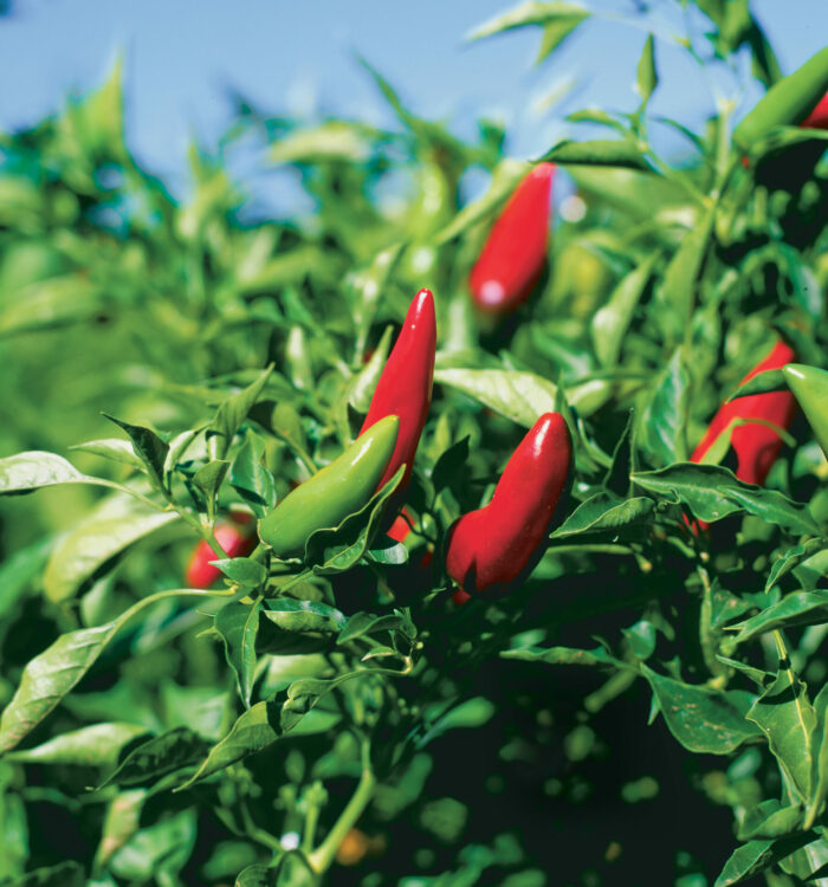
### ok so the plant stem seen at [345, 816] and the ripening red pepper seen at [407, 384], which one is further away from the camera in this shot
The plant stem

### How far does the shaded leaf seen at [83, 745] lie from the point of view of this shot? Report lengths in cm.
~53.6 centimetres

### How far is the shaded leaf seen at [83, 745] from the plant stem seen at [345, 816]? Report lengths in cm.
~11.0 centimetres

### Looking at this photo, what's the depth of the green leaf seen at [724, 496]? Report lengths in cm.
~43.9 centimetres

